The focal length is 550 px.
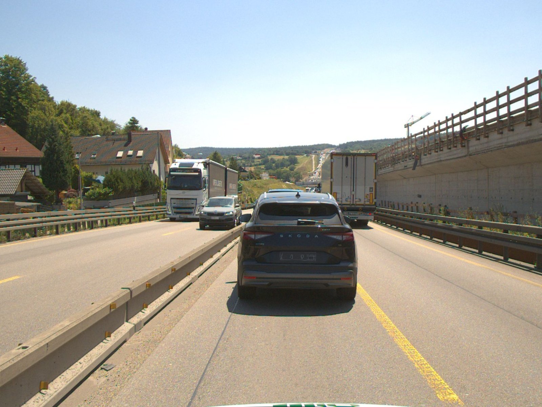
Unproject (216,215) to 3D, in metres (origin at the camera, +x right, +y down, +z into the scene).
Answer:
(-2.76, 0.56, 27.85)

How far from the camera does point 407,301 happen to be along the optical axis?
8.24m

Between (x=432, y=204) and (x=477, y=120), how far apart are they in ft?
44.9

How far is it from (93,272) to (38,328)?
4897mm

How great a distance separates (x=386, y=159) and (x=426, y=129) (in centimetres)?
1562

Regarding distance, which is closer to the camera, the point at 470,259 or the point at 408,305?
the point at 408,305

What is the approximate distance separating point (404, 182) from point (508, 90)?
2659 centimetres

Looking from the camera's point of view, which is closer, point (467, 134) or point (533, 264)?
point (533, 264)

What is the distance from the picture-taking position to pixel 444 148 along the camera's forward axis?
31020 millimetres

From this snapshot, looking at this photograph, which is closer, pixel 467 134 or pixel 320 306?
pixel 320 306

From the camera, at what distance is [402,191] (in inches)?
1912

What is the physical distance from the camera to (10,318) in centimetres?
719

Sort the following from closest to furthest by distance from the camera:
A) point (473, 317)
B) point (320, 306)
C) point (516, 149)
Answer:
point (473, 317) < point (320, 306) < point (516, 149)

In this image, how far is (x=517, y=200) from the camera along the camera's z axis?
77.7 ft

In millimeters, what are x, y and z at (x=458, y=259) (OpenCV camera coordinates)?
(4926, 1404, 14253)

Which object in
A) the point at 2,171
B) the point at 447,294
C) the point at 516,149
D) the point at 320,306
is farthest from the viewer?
the point at 2,171

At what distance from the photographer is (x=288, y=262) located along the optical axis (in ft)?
24.3

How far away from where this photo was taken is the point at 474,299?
840cm

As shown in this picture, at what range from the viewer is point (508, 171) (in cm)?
2447

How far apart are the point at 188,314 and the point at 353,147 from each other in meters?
23.7

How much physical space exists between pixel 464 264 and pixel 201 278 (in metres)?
6.48

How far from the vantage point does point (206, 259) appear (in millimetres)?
12310

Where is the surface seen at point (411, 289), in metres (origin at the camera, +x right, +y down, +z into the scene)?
(2.39, 1.39, 9.26)
